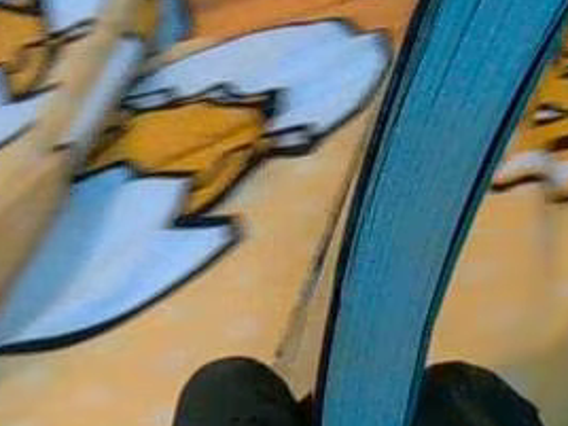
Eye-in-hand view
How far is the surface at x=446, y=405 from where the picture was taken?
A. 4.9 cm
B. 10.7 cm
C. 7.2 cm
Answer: C
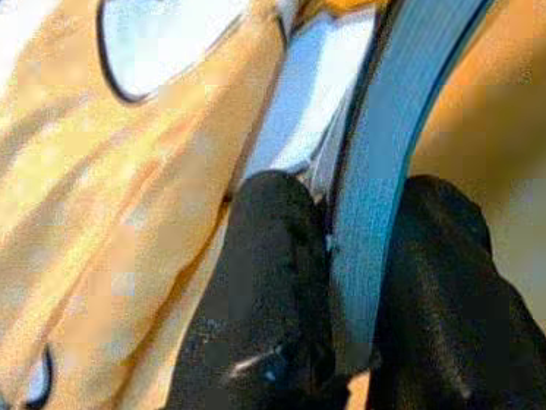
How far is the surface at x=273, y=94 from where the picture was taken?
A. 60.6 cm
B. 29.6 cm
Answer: B
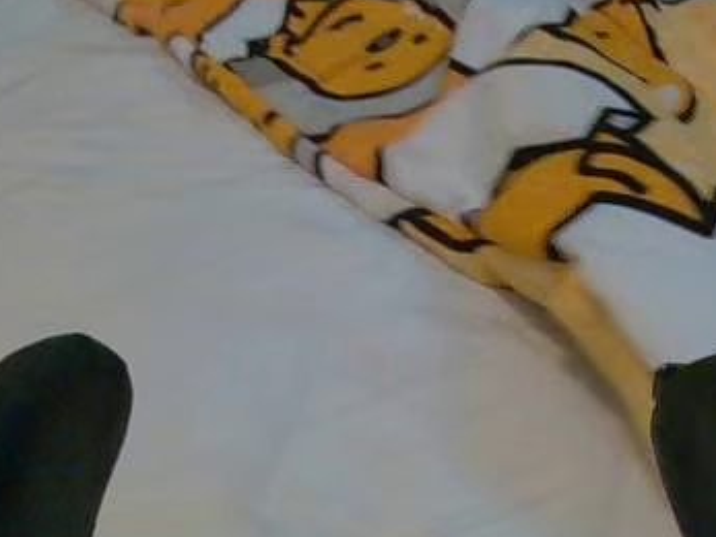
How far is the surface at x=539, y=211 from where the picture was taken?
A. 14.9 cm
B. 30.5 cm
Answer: B
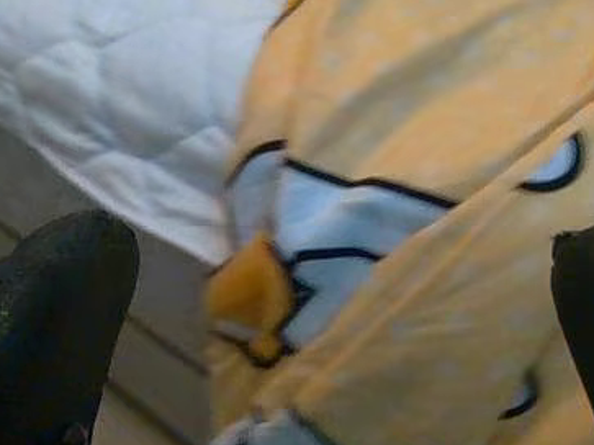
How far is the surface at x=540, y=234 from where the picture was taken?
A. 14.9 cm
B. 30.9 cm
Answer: B
